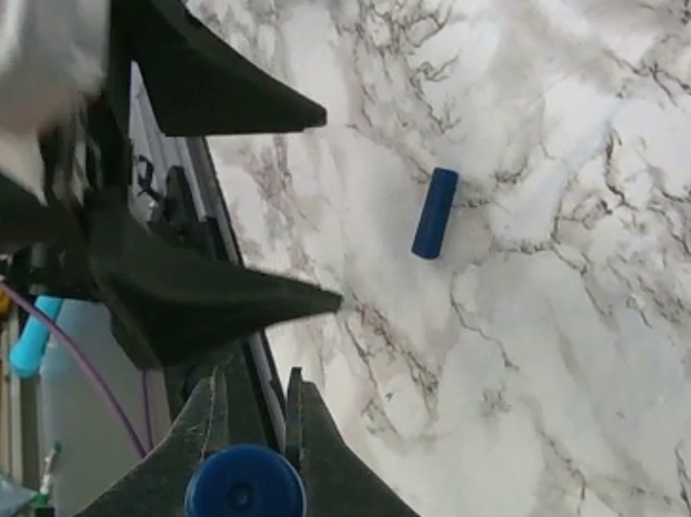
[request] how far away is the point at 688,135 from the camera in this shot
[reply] 25.4 centimetres
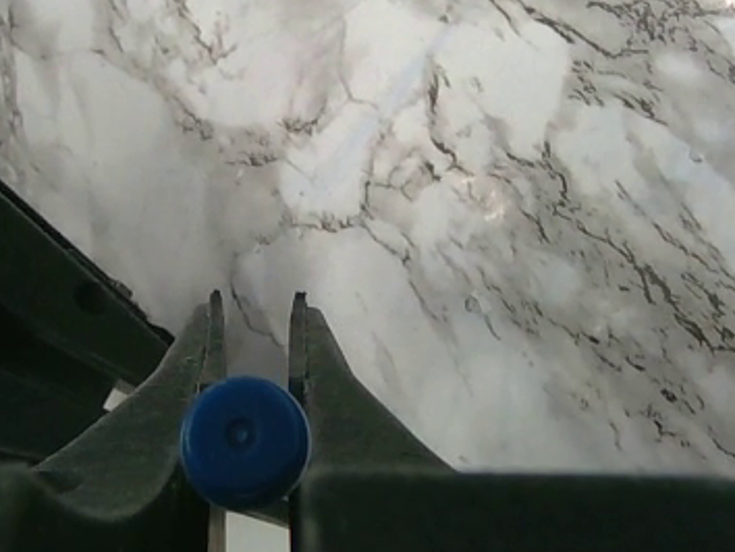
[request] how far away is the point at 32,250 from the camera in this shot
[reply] 18.7 centimetres
